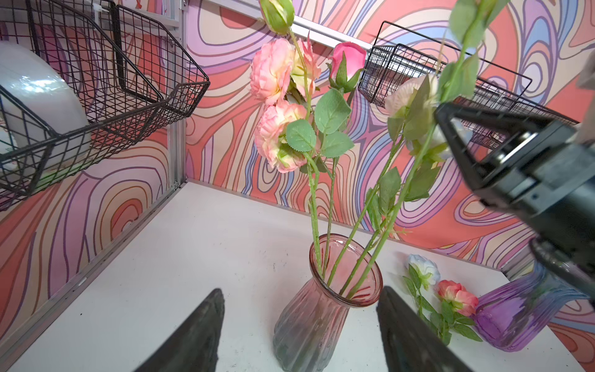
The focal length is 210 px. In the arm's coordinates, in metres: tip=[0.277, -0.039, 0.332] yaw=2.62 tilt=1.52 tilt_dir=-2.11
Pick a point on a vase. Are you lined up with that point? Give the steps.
Vase: at (308, 326)
Going straight down, the gripper lands: below the image
Gap right in the image ≈ 0.081 m
Gap up in the image ≈ 0.102 m
Image right, in the arm's axes = (cos(yaw), sin(yaw)) = (cos(2.62), sin(2.62)) = (-0.867, 0.498)
Image up, in the arm's axes = (-sin(yaw), cos(yaw)) = (-0.498, -0.867)
Move = gap right × image right + gap up × image up = 0.081 × (-0.867, 0.498) + 0.102 × (-0.498, -0.867) = (-0.121, -0.048) m
Goal = tip + move = (0.277, -0.039) + (-0.121, -0.048) = (0.156, -0.087) m
Distance to move = √((-0.121)² + (-0.048)²) = 0.130 m
Lined up (within 0.02 m)? 0.130 ≥ 0.02, so no
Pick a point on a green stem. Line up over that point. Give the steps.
Green stem: at (327, 251)
Going straight down, the gripper lands: below the image
Gap right in the image ≈ 0.081 m
Gap up in the image ≈ 0.154 m
Image right, in the arm's axes = (cos(yaw), sin(yaw)) = (cos(2.62), sin(2.62)) = (-0.867, 0.498)
Image up, in the arm's axes = (-sin(yaw), cos(yaw)) = (-0.498, -0.867)
Move = gap right × image right + gap up × image up = 0.081 × (-0.867, 0.498) + 0.154 × (-0.498, -0.867) = (-0.147, -0.093) m
Goal = tip + move = (0.277, -0.039) + (-0.147, -0.093) = (0.130, -0.132) m
Distance to move = √((-0.147)² + (-0.093)²) = 0.174 m
Lined up before moving (within 0.02 m)? 0.174 ≥ 0.02, so no
